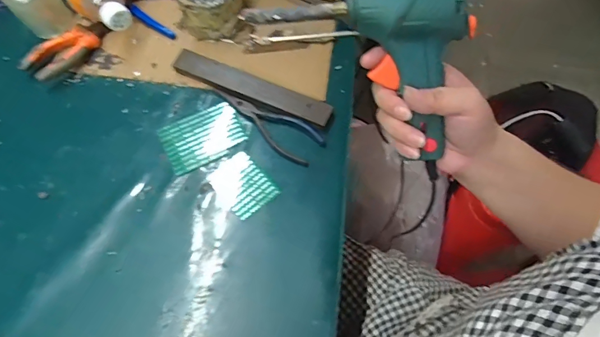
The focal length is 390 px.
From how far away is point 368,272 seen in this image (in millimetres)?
540

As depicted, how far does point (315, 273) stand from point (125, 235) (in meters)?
0.210

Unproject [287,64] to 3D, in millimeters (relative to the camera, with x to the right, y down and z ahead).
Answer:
(-17, -139, 524)

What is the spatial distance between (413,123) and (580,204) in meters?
0.190

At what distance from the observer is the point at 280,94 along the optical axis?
485mm

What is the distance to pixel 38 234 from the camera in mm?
433

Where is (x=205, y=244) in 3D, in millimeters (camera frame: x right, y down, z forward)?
(-101, 81, 426)

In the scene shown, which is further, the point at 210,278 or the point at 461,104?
the point at 210,278

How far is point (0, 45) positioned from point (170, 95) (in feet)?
0.816

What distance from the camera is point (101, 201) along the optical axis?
0.449 metres

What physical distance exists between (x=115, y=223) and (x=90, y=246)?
3.3 centimetres

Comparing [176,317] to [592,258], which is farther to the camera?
[176,317]

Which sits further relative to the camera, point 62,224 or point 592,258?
point 62,224

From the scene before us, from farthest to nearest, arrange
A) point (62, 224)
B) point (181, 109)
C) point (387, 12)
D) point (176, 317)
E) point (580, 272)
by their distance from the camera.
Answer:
point (181, 109) → point (62, 224) → point (176, 317) → point (387, 12) → point (580, 272)

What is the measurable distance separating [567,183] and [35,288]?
21.27 inches

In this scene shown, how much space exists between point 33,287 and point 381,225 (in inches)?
24.93

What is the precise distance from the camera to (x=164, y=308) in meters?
0.399

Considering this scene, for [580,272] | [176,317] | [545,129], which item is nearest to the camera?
[580,272]

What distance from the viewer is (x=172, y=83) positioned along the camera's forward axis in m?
0.511

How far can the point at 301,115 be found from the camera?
47.5cm

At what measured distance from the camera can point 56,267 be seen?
1.373 ft

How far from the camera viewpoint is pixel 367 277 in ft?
1.755

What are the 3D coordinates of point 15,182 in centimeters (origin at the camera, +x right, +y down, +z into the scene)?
(-32.7, 1.6, 46.1)
